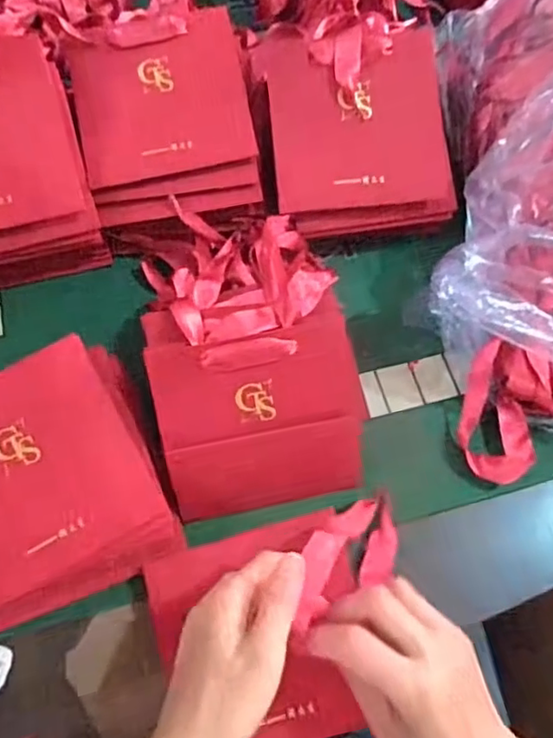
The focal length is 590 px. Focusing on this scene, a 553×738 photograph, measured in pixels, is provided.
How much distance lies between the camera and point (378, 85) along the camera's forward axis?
0.472m

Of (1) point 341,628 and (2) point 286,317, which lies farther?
(2) point 286,317

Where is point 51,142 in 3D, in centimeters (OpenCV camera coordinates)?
(-17.7, -17.9, 45.7)

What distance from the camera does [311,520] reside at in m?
0.424

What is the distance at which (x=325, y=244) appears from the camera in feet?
1.753

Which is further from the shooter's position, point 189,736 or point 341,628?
point 341,628

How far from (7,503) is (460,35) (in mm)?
580

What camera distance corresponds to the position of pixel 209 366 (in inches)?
15.63

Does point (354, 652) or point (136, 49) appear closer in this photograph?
point (354, 652)

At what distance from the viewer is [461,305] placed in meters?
0.413

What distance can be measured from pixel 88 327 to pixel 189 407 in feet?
0.530

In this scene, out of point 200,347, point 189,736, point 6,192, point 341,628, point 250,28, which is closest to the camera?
point 189,736

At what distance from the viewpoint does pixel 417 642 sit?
13.10 inches

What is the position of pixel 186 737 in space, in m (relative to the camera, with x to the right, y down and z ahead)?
(-0.045, 0.185, 0.305)

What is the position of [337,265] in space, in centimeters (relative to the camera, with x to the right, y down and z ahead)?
(5.6, -9.5, 53.5)

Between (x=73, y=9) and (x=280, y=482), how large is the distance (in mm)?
499

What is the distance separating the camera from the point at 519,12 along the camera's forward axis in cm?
52.5

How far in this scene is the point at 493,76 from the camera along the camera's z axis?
0.510 metres

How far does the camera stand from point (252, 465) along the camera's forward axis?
0.432m

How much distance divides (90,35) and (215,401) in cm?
32.7

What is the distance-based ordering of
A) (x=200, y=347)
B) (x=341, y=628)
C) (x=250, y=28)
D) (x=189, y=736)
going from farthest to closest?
(x=250, y=28) → (x=200, y=347) → (x=341, y=628) → (x=189, y=736)

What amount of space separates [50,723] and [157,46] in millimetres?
514

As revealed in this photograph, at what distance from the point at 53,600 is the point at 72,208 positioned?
0.292m
